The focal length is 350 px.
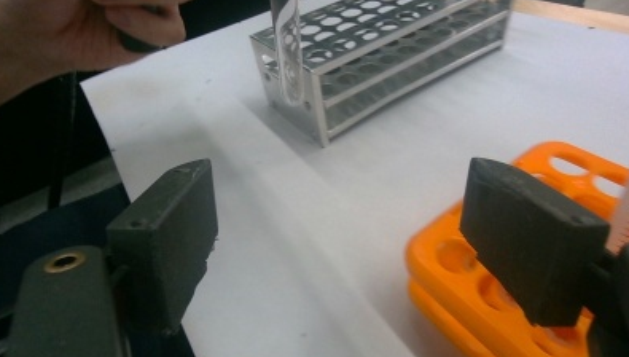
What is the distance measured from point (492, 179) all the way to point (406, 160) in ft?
0.616

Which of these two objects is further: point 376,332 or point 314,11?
point 314,11

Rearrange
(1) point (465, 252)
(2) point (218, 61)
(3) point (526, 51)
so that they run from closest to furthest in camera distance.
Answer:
(1) point (465, 252), (3) point (526, 51), (2) point (218, 61)

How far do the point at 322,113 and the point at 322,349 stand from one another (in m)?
0.174

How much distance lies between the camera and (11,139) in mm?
1115

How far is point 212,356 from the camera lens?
0.615ft

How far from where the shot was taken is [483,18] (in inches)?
13.30

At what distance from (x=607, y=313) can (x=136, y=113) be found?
431 mm

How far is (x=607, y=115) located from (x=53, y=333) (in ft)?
1.202

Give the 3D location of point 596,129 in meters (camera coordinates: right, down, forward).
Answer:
(0.221, -0.038, 0.269)

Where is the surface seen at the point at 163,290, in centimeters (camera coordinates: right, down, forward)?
(-3.1, 2.3, 7.0)

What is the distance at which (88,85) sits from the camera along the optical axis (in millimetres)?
470

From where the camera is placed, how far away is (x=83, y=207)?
0.354 meters

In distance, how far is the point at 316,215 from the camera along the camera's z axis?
24.8 cm

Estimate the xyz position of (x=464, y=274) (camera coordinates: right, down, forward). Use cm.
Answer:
(6.5, 4.2, 14.8)

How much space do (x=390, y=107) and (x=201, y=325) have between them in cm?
24.4

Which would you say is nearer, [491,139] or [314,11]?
[491,139]

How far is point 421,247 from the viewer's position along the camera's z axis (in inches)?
6.35

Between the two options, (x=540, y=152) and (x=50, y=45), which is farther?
(x=50, y=45)

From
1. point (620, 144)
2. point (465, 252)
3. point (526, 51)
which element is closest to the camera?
point (465, 252)

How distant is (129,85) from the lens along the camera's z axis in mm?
452

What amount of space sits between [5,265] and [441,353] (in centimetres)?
35.1

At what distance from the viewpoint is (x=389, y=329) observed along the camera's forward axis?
0.184 m
